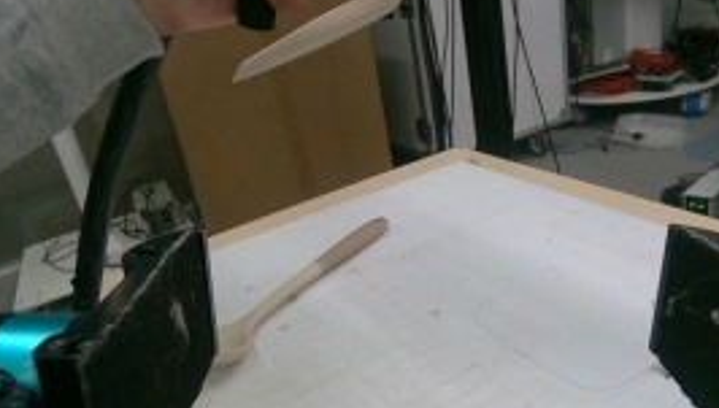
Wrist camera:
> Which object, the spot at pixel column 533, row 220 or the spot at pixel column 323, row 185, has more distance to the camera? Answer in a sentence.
From the camera's viewpoint, the farther of the spot at pixel column 533, row 220 and the spot at pixel column 323, row 185 is the spot at pixel column 323, row 185.
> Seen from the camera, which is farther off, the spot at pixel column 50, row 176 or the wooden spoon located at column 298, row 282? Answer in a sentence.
Of the pair the spot at pixel column 50, row 176 and the wooden spoon located at column 298, row 282, the one farther out is the spot at pixel column 50, row 176.
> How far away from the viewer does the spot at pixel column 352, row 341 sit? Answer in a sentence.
The camera's distance to the spot at pixel column 352, row 341 comes out to 0.48 meters.
